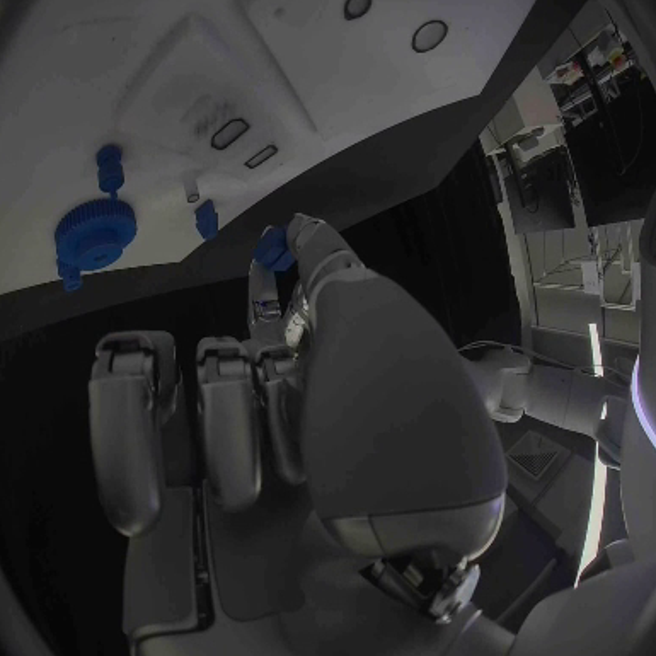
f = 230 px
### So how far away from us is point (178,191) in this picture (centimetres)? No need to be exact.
Looks like 13 cm.

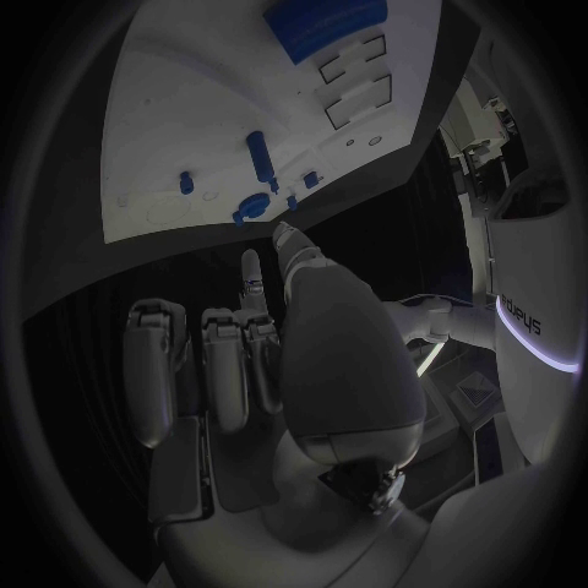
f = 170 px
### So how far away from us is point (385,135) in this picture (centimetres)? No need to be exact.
Looks like 19 cm.

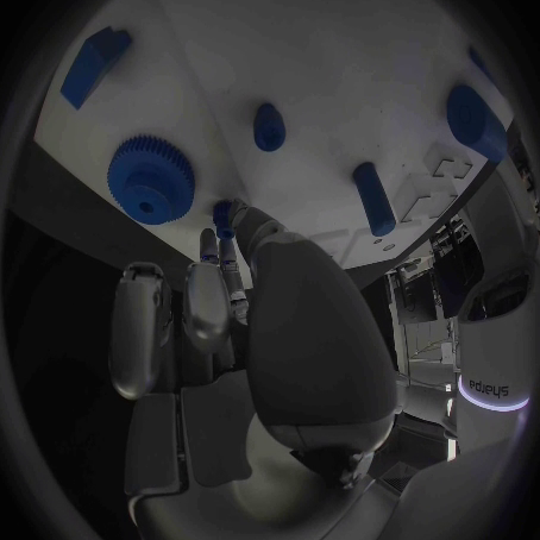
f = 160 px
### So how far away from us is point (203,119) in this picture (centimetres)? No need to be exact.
Looks like 7 cm.

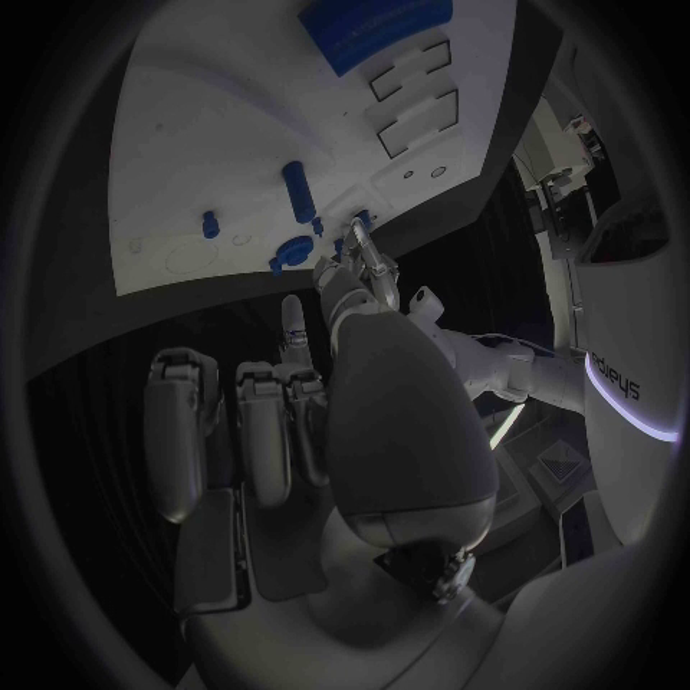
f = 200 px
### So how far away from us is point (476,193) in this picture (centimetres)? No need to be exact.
Looks like 31 cm.

